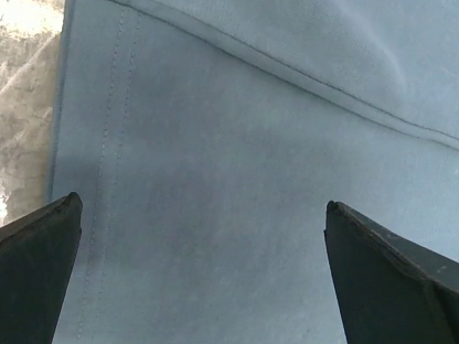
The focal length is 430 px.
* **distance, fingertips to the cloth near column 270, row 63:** 7 centimetres.
